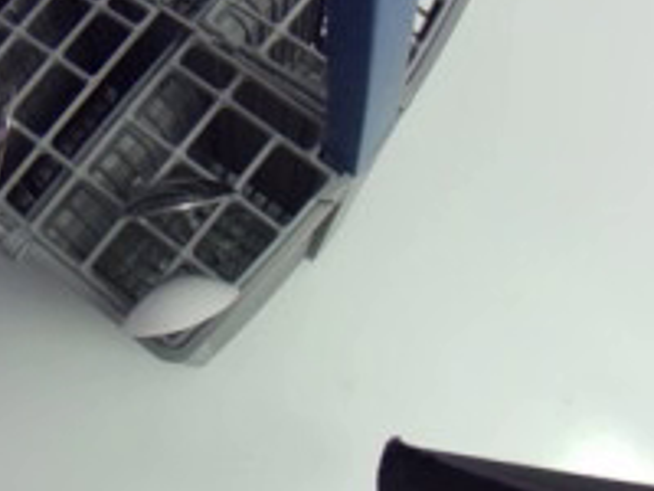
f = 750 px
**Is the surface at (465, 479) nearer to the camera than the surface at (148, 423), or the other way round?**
surface at (465, 479)

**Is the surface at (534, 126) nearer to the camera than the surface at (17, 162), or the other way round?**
surface at (17, 162)

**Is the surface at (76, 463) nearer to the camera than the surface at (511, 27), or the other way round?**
surface at (76, 463)

